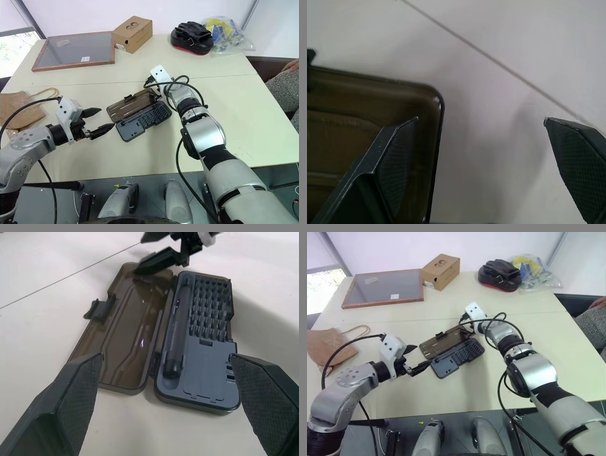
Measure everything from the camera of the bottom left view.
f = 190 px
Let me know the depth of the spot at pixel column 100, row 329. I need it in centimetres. 21.6
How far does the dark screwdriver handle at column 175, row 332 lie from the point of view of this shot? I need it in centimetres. 20.2
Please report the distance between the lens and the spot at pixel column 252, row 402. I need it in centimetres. 7.9
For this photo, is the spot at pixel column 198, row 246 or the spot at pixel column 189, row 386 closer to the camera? spot at pixel column 189, row 386
